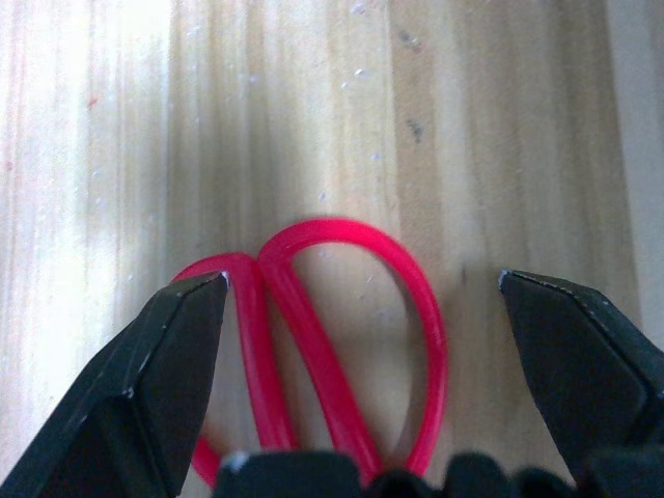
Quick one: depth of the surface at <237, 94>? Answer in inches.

5.3 inches

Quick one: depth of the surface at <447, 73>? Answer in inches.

4.6 inches

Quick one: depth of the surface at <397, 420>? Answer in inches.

4.2 inches

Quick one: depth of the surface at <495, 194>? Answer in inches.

4.4 inches

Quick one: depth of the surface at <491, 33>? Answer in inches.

4.6 inches

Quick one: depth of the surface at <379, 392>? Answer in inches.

4.3 inches

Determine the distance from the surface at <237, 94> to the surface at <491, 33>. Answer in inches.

3.1 inches

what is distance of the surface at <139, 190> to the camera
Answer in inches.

5.4 inches

